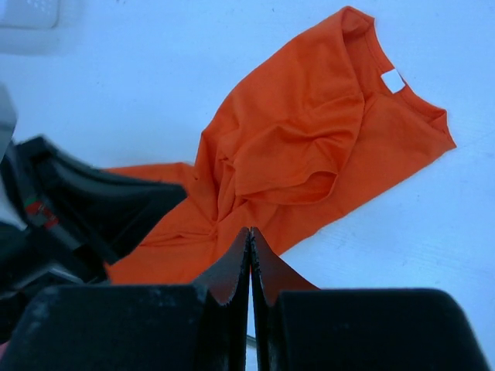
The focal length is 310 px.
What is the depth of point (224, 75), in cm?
42.0
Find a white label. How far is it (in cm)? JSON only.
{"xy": [392, 80], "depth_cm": 34.2}
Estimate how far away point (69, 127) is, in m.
0.528
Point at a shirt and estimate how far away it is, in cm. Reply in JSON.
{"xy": [302, 147], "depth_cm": 37.0}
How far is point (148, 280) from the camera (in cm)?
47.3
